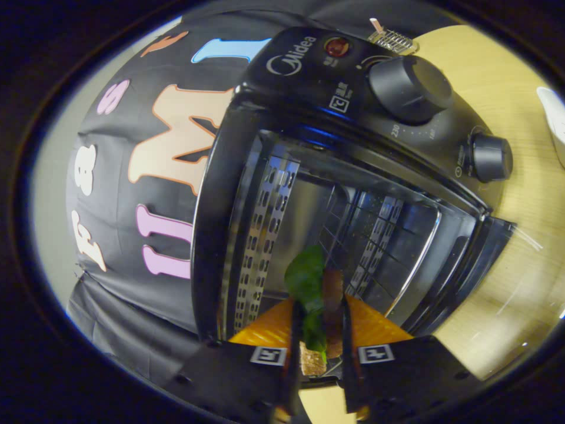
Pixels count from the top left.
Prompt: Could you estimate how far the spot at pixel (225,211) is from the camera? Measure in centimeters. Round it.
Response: 8 cm

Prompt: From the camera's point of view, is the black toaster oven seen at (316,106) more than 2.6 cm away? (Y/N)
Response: Y

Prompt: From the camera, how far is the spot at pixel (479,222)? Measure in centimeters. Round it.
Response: 9 cm

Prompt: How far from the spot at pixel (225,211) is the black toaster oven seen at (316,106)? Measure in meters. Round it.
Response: 0.06 m

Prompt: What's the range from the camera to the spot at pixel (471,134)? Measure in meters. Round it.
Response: 0.06 m

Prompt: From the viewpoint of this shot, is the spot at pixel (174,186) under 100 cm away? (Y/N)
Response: Y

